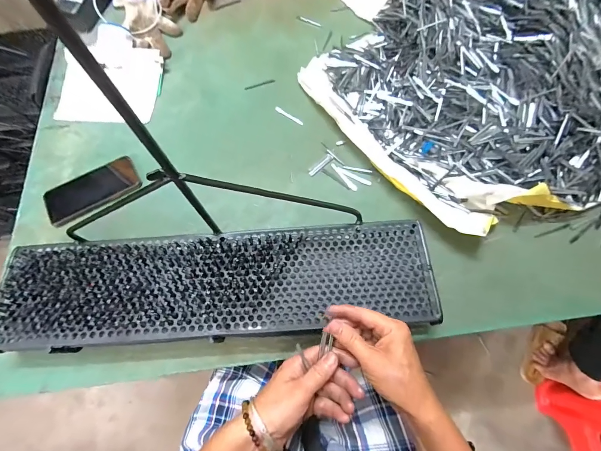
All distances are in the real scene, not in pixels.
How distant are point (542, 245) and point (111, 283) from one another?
67.1cm

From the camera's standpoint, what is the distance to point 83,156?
21.85 inches

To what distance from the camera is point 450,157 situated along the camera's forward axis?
20.45 inches

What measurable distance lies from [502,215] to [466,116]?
0.623ft

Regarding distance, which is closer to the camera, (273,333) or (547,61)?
(273,333)

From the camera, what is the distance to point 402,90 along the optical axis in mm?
570

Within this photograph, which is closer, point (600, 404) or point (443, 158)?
point (443, 158)

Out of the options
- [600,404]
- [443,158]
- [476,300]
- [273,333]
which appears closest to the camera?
[273,333]

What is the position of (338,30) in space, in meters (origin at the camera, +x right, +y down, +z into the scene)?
(0.088, -0.456, 0.682)

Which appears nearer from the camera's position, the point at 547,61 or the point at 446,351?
the point at 547,61

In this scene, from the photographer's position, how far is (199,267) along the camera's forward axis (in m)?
0.41

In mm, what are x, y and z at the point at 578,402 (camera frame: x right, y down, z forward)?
(819, 521, 859)

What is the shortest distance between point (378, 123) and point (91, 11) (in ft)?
2.40

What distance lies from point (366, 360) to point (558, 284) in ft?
1.25

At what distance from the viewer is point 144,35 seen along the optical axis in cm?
67.6

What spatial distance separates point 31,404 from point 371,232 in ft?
3.83

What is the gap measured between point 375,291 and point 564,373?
0.89 metres

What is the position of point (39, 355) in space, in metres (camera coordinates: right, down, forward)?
(-0.385, 0.192, 0.431)

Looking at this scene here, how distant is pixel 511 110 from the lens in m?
0.53

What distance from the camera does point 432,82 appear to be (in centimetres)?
55.7

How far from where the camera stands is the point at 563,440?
85.8 cm

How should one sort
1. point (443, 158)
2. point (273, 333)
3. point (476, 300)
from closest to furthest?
point (273, 333), point (476, 300), point (443, 158)

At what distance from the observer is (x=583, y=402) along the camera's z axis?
85.5cm
